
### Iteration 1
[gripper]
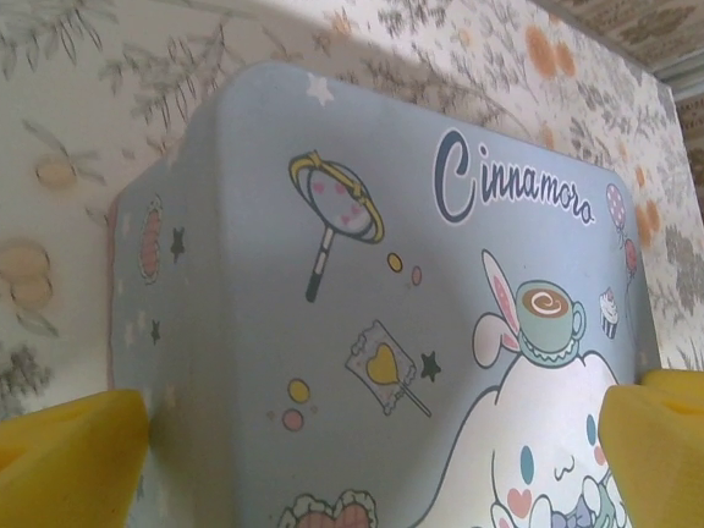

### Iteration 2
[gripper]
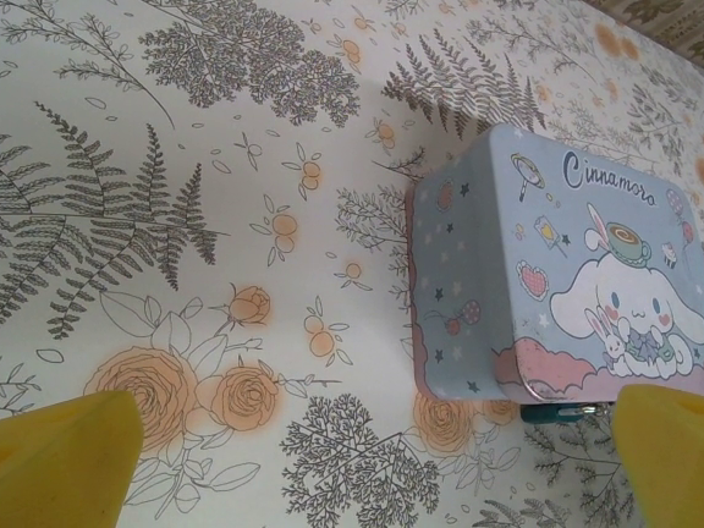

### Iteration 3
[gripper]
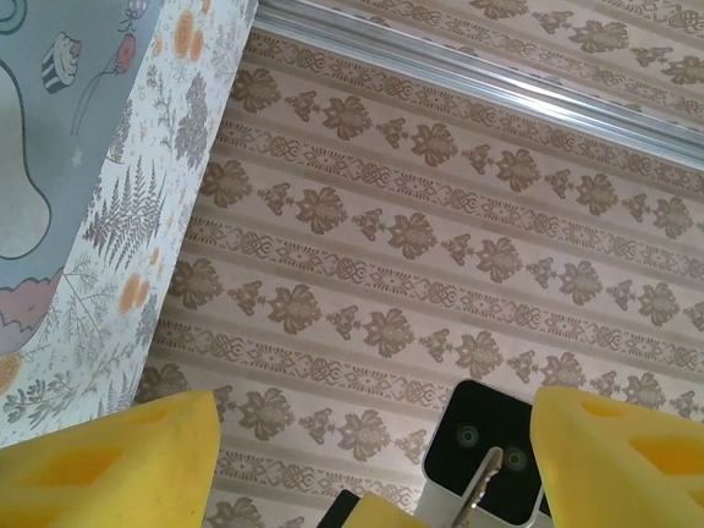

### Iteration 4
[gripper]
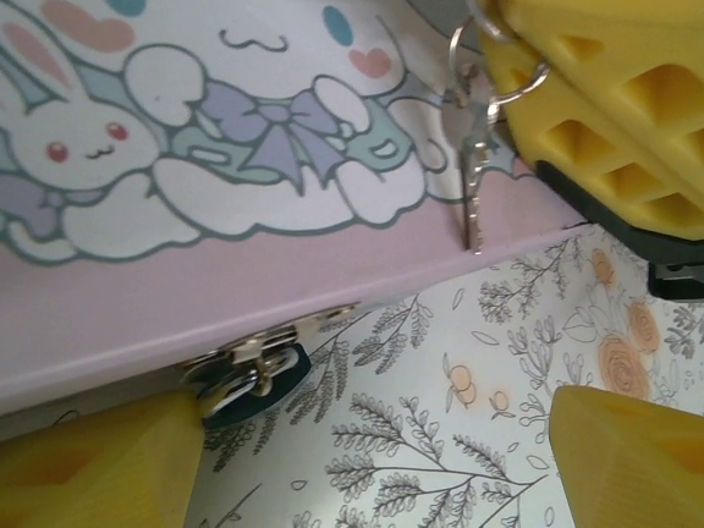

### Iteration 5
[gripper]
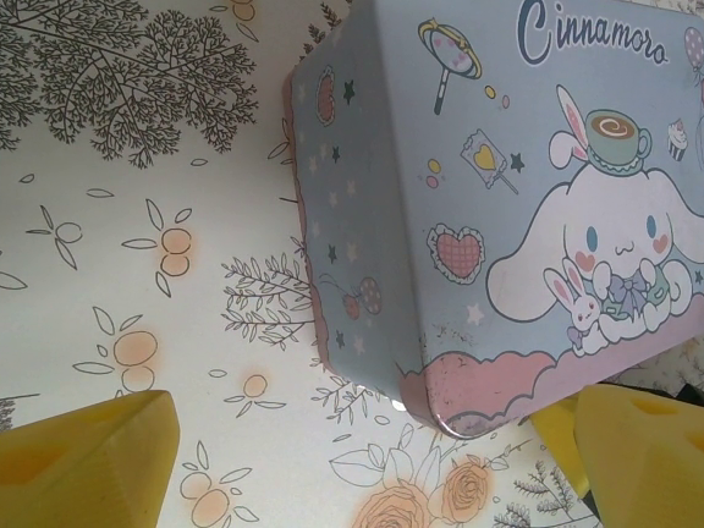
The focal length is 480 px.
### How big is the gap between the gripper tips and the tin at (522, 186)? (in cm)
Close to 7.9 cm.

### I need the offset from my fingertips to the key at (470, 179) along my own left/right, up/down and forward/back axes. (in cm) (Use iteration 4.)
1.6 cm right, 4.5 cm up and 0.9 cm forward to get there.

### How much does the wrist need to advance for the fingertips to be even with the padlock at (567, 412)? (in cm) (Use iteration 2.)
Approximately 11.5 cm.

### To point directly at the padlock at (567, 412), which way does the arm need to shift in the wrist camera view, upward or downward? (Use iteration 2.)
Looks like down.

